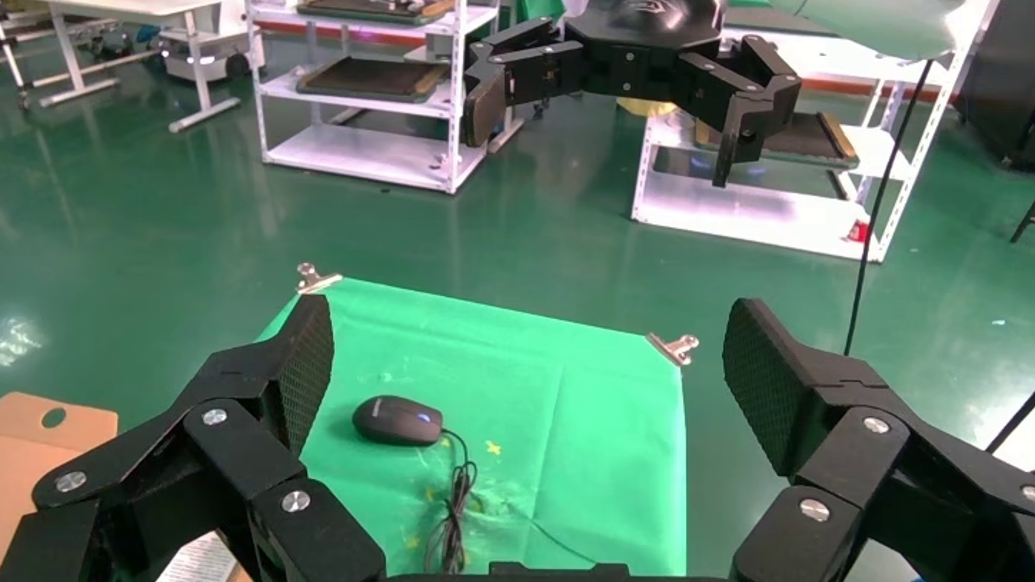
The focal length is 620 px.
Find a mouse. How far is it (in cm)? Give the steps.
Position in the image: (393, 421)
Edge pixels: (354, 414), (442, 427)
Span in pixels = √((442 - 354)² + (427 - 414)²) = 89 px
True span ≈ 11.3 cm
Depth = focal length × true span / span in pixels = 620 × 11.3 / 89 = 78.7 cm
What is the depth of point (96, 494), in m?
0.090
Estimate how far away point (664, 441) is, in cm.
82.2
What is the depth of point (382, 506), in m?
0.703
